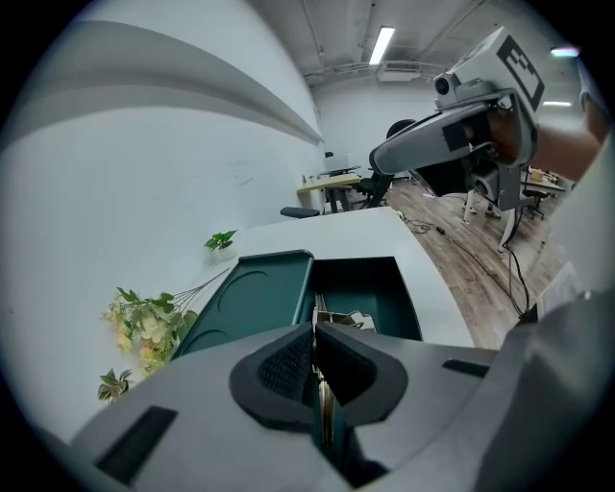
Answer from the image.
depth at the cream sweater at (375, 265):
no cream sweater in view
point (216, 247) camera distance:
40.1 cm
